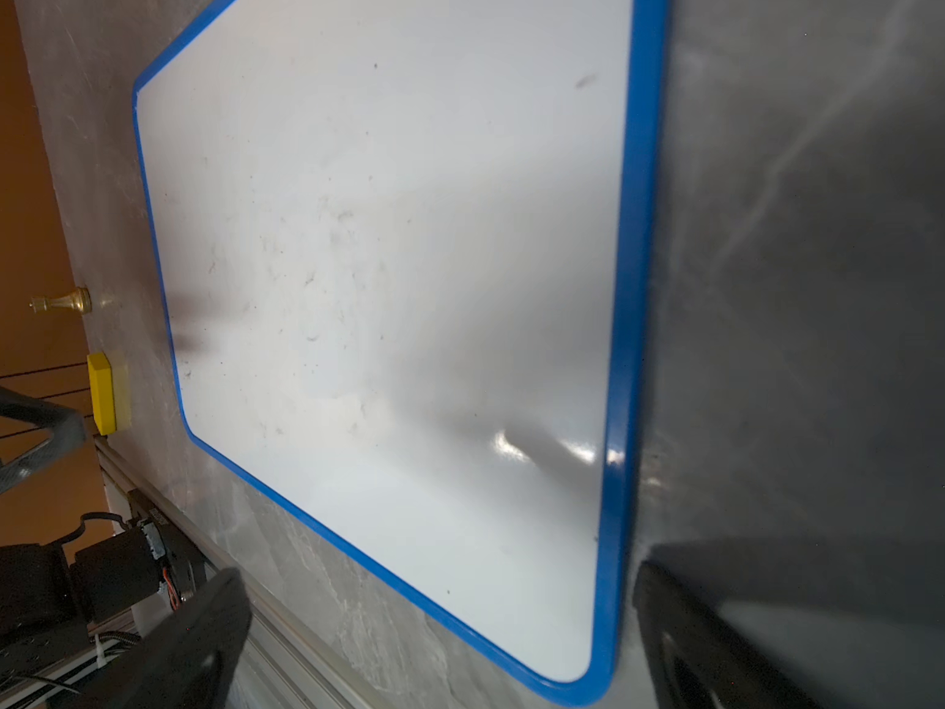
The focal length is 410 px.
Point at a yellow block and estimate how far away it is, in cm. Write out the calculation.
Position in the image: (98, 363)
Endpoints: (98, 352), (106, 435)
Span in pixels = sqrt((106 - 98)**2 + (435 - 352)**2) = 83 px
Actual span ~ 9.4 cm
Distance from the camera = focal length * actual span / span in pixels = 410 * 9.4 / 83 = 46.4 cm
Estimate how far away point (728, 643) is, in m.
0.069
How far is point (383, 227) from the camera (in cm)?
13.3
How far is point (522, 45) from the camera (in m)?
0.093
